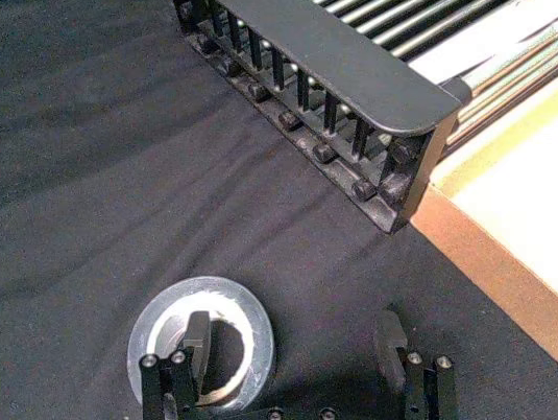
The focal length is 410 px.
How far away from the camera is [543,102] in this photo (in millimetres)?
208

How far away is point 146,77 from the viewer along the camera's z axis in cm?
29.2

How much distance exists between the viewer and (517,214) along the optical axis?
0.213m

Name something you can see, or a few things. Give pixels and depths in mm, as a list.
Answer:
- silver tape (158,322): 184 mm

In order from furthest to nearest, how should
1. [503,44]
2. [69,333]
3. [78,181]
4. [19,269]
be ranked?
[78,181]
[19,269]
[69,333]
[503,44]

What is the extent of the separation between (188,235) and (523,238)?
173mm

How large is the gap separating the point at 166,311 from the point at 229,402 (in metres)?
0.048

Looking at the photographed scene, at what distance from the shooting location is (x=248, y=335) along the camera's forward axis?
17.1cm

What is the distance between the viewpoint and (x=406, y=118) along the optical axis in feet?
0.455

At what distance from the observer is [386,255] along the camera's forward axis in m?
0.208

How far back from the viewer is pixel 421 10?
0.291m

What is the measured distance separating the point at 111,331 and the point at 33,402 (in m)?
0.042

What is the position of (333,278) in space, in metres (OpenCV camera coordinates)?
(0.027, 0.034, 0.204)

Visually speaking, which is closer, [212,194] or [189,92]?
[212,194]

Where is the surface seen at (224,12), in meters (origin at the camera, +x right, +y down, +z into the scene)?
(-0.041, -0.148, 0.302)

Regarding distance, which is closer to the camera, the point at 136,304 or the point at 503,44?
the point at 503,44

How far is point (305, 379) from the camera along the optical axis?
7.11 inches

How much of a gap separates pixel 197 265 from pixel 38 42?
249mm
